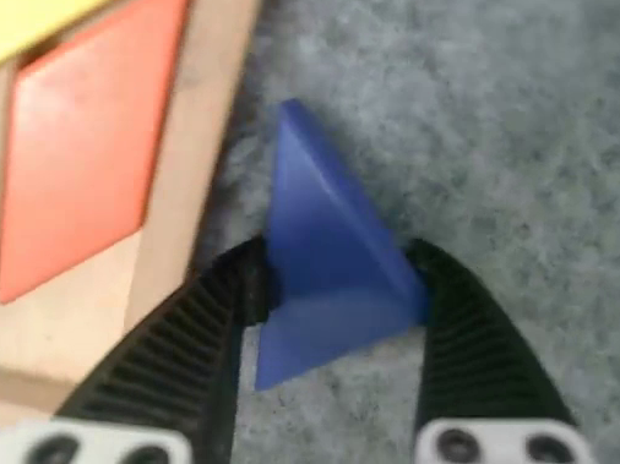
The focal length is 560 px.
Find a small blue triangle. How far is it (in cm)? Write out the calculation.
Pixel: (349, 291)
Endpoints: (268, 243), (401, 252)
Span in pixels = √((401 - 268)² + (252 - 243)²) = 133 px
Actual span ≈ 2.7 cm
Distance = focal length × actual span / span in pixels = 560 × 2.7 / 133 = 11.4 cm
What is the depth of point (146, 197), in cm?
10.7
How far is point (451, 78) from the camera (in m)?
0.109
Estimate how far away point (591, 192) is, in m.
0.119
